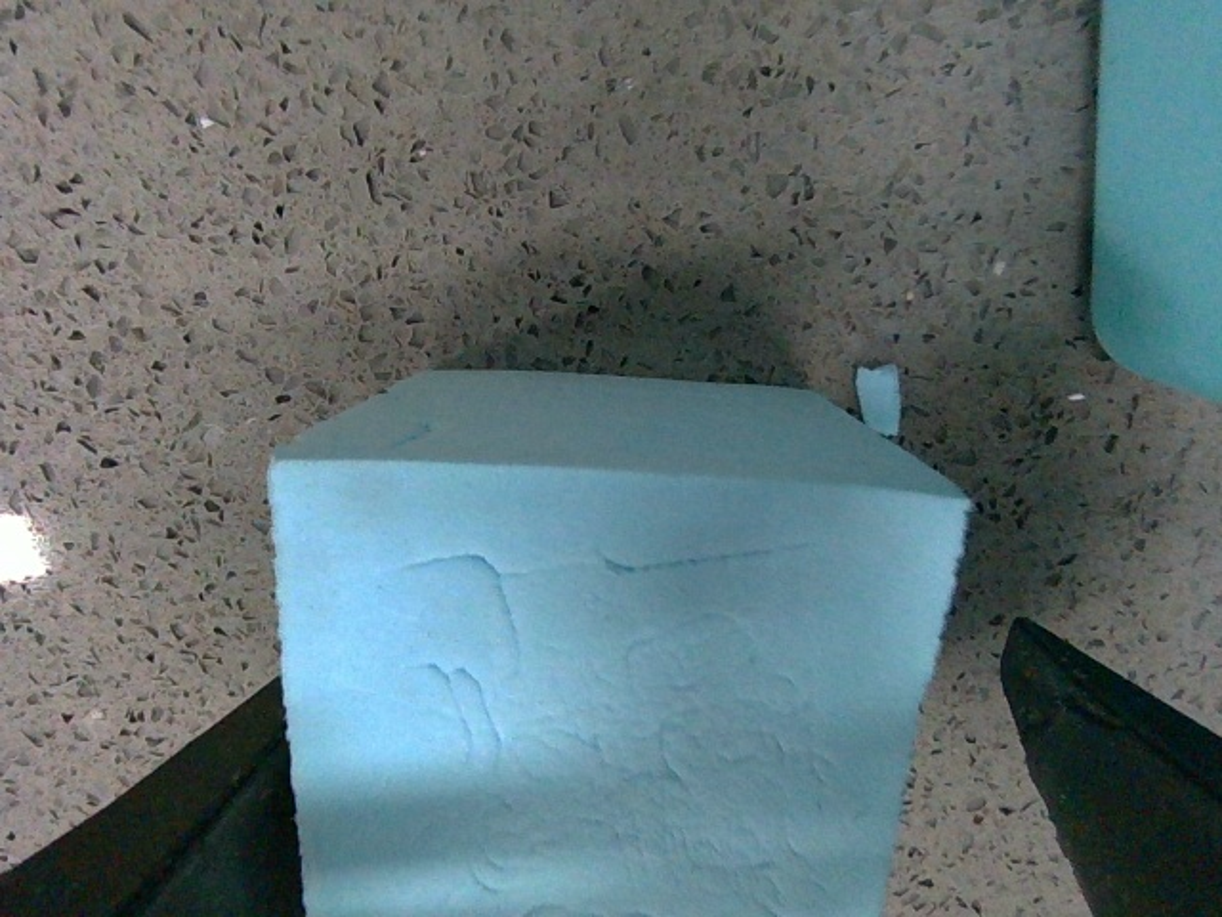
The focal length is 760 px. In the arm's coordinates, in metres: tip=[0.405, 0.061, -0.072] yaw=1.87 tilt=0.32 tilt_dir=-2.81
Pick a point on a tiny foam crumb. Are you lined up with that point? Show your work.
Tiny foam crumb: at (881, 396)
Going straight down, the gripper lands at: (671, 638)
Offset right in the image ≈ 0.032 m
Offset up in the image ≈ 0.031 m
Image right, in the arm's axes = (cos(yaw), sin(yaw)) = (cos(1.87), sin(1.87)) = (-0.295, 0.956)
Image up, in the arm's axes = (-sin(yaw), cos(yaw)) = (-0.956, -0.295)
Move = offset right * image right + offset up * image up = 0.032 * (-0.295, 0.956) + 0.031 * (-0.956, -0.295) = (-0.039, 0.021) m
New position = tip + move = (0.405, 0.061) + (-0.039, 0.021) = (0.366, 0.082) m
Distance to move = sqrt((-0.039)^2 + 0.021^2) = 0.044 m
Lined up (within 0.02 m)? 0.044 >= 0.02, so no
